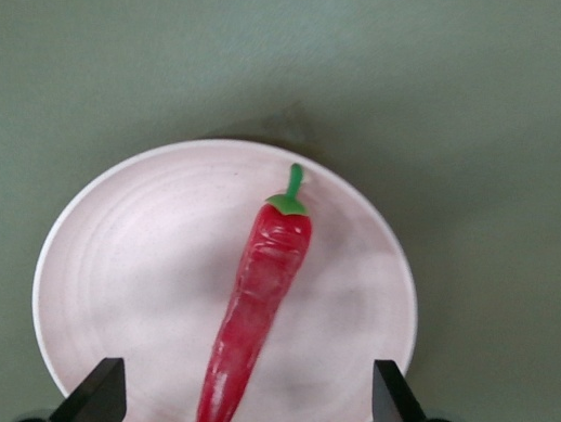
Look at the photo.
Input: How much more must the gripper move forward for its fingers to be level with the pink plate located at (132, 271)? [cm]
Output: 6.2 cm
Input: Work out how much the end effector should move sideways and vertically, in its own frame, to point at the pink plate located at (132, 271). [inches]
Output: Left by 2.7 in, then up by 0.9 in
